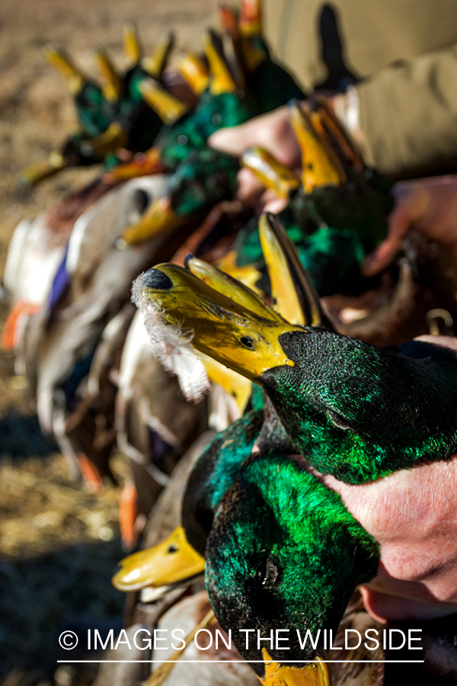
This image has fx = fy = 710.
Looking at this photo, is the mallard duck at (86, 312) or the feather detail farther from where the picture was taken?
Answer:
The mallard duck
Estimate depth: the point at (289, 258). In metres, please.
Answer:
0.302 metres
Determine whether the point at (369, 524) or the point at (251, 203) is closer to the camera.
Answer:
The point at (369, 524)
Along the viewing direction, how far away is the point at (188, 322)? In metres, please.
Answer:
0.245 metres
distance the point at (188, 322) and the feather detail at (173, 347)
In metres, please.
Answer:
0.018 metres
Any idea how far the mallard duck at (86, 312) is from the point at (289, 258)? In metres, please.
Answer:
0.332 metres
